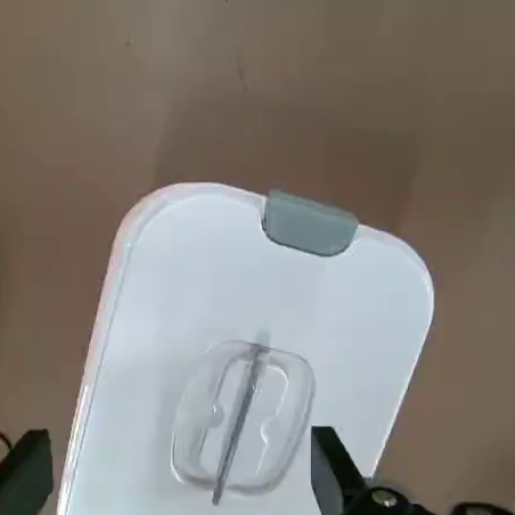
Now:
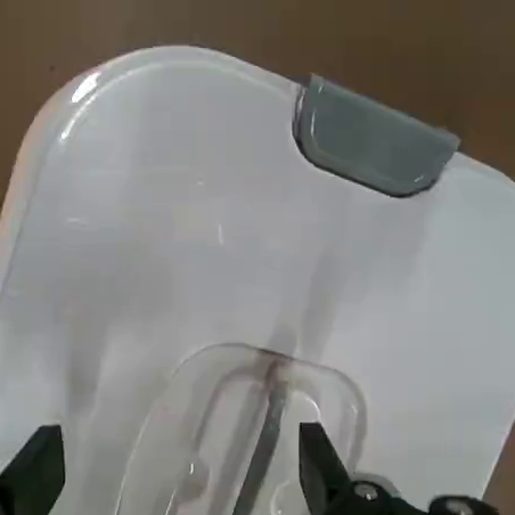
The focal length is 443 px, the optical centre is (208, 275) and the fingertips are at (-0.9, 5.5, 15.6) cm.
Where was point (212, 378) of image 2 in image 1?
[224, 359]
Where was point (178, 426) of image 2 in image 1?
[205, 385]
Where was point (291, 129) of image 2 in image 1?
[261, 224]
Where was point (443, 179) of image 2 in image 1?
[353, 245]
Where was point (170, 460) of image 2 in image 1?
[202, 405]
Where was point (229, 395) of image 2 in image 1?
[234, 368]
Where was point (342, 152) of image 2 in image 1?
[290, 236]
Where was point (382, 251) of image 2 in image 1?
[318, 287]
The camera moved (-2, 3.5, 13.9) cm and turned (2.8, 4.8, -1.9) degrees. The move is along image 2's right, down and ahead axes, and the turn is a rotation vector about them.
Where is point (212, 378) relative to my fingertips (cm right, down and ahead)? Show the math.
Same point in image 1: (224, 359)
Lens distortion: small, but the point shifts too little to triangulate reliably
Depth ≈ 17.7 cm
Right of the camera = (x - centre x) * depth / focal length = (212 - 208) * 17.7 / 443 = 0.2 cm
Down from the camera = (y - centre y) * depth / focal length = (378 - 275) * 17.7 / 443 = 4.1 cm
From the fingertips = (right, down, depth) - fingertips = (0.2, 4.1, 17.7) - (-0.9, 5.5, 15.6) = (1.1, -1.4, 2.1) cm
Between the fingers? no
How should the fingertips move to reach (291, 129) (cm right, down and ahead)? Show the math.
Same point in image 1: (261, 224)
Lens distortion: small
Corrected for the turn = (261, 224) rotated by (-2.8, -4.8, 1.9) degrees = (225, 247)
Parallax in y = 247 - 129 = 118 px
Pixels from centre = 247 - 275 = -28 px
Depth = (focal length * move down - pixels from centre * move ahead) / parallax = (443 * 3.5 - (-28) * 13.9) / 118 = (1550.5 - (-389.2)) / 118 = 1939.7 / 118 = 16.4 cm
Right of the camera = (x - centre x) * depth / focal length = (291 - 208) * 16.4 / 443 = 3.1 cm
Down from the camera = (y - centre y) * depth / focal length = (129 - 275) * 16.4 / 443 = -5.4 cm
From the fingertips = (right, down, depth) - fingertips = (3.1, -5.4, 16.4) - (-0.9, 5.5, 15.6) = (4.0, -10.9, 0.8) cm
Between the fingers? no
